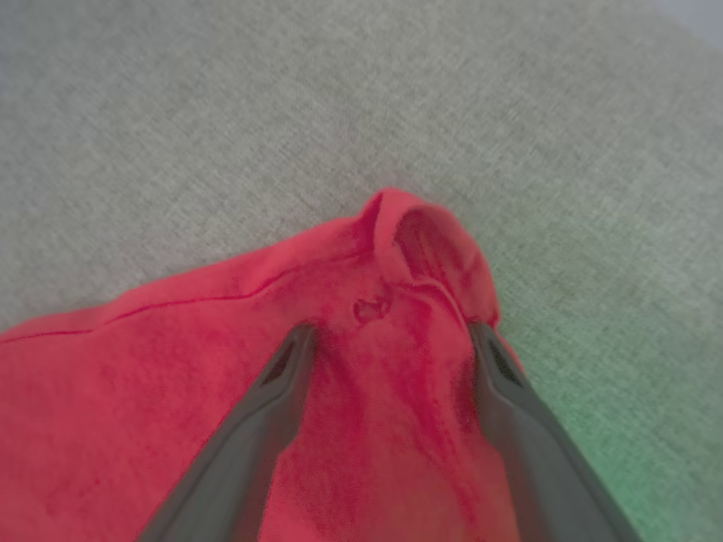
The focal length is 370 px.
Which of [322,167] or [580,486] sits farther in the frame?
[322,167]

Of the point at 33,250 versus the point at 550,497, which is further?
the point at 33,250

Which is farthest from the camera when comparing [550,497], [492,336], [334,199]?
[334,199]

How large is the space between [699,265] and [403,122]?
0.346ft

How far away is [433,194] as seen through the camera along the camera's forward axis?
12.0 centimetres

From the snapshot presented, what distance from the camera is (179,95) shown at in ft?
0.450

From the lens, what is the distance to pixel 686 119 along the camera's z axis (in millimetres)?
120

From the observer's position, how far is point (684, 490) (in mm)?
97

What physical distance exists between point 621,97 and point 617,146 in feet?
0.065

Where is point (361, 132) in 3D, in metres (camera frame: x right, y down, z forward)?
(0.000, -0.047, 0.127)

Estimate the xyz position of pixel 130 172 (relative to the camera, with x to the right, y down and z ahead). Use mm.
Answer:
(-81, -35, 134)

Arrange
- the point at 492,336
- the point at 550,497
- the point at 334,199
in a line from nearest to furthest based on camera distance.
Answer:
the point at 550,497, the point at 492,336, the point at 334,199

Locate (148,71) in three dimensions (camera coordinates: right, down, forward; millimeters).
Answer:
(-79, -74, 141)

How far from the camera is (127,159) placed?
0.442 feet

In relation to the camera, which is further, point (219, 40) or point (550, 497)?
point (219, 40)

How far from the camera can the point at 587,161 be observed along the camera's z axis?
0.119m

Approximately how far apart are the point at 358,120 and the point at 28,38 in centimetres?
14.4

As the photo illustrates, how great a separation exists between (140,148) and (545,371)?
0.505ft

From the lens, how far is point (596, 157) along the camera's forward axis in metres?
0.119

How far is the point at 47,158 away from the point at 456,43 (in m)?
0.155

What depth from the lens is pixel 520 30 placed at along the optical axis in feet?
0.433

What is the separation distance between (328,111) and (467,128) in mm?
48

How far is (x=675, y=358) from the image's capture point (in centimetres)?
10.4
